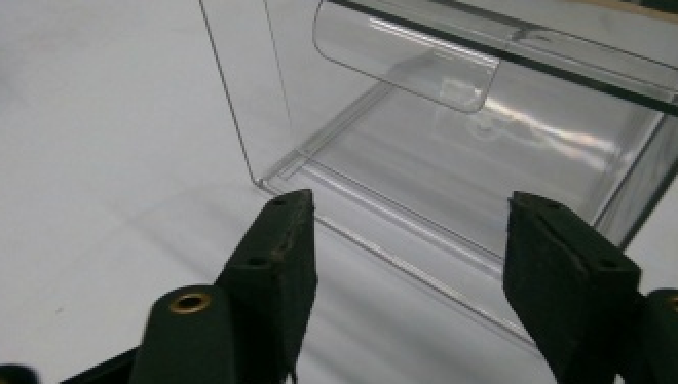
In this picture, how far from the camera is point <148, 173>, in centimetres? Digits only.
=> 24.6
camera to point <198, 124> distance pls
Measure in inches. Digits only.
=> 10.7
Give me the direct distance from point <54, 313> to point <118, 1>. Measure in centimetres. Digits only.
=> 29.9
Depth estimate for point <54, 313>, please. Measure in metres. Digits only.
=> 0.192
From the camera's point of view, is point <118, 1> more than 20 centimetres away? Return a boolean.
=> True
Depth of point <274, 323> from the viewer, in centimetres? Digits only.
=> 7.5
